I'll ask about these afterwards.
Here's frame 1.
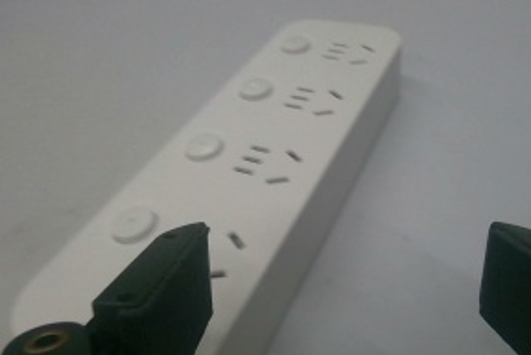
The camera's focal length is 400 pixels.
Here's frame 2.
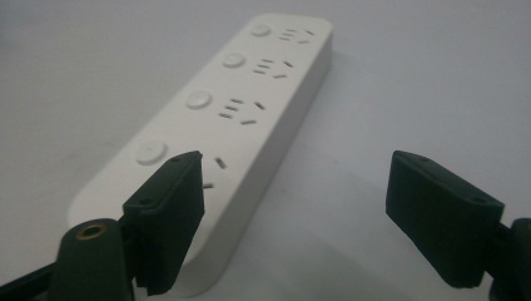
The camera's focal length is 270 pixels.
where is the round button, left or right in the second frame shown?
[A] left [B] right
A
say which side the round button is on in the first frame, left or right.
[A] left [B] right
A
